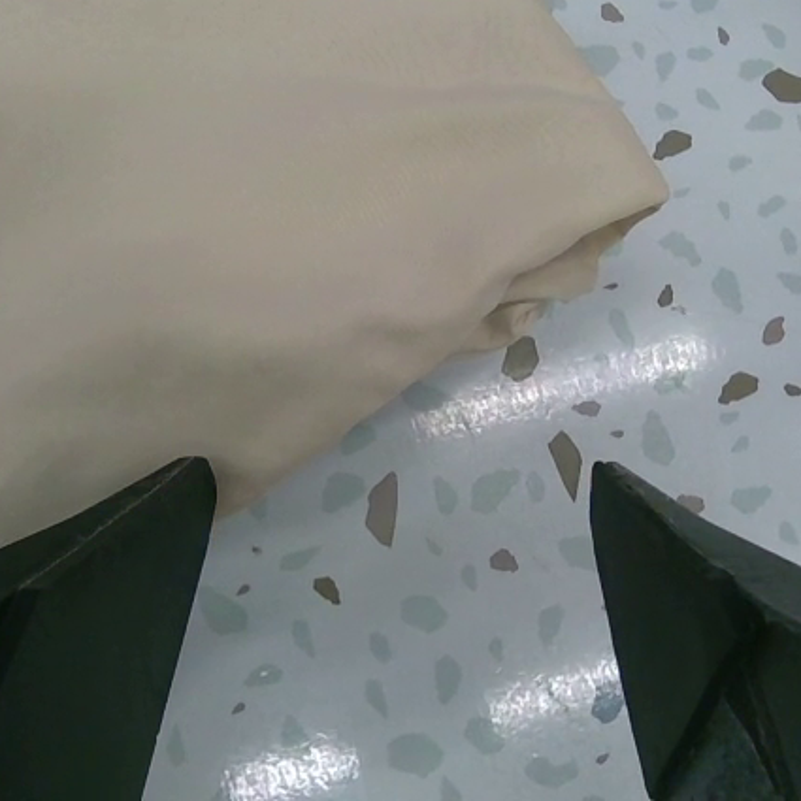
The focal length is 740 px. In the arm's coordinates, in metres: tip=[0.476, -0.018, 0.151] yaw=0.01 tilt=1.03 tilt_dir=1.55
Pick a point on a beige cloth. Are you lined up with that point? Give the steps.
Beige cloth: at (191, 168)
Going straight down, the gripper lands at: (395, 483)
Error right in the image: about -0.043 m
Error up in the image: about 0.060 m
Image right, in the arm's axes = (cos(yaw), sin(yaw)) = (cos(0.01), sin(0.01)) = (1.000, 0.010)
Image up, in the arm's axes = (-sin(yaw), cos(yaw)) = (-0.010, 1.000)
Move = error right * image right + error up * image up = -0.043 * (1.000, 0.010) + 0.060 * (-0.010, 1.000) = (-0.044, 0.060) m
Goal = tip + move = (0.476, -0.018) + (-0.044, 0.060) = (0.432, 0.042) m
Length of the move = sqrt((-0.044)^2 + 0.060^2) = 0.074 m
Lined up (within 0.02 m)? 0.074 >= 0.02, so no
